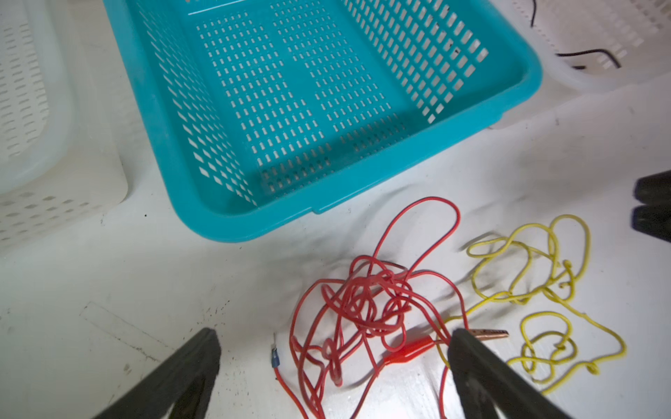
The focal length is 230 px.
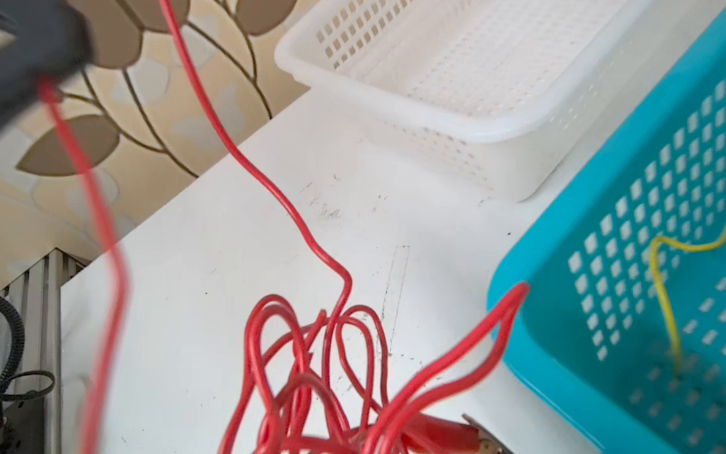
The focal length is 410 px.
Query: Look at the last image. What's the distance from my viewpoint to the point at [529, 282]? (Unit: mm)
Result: About 153 millimetres.
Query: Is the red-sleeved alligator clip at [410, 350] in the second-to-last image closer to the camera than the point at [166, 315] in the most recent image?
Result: Yes.
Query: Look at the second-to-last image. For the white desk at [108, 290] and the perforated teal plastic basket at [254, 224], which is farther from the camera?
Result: The white desk.
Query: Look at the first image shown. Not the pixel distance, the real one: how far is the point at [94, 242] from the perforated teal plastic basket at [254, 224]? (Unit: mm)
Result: About 196 millimetres.
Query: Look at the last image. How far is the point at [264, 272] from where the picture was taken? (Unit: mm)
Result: About 367 millimetres.
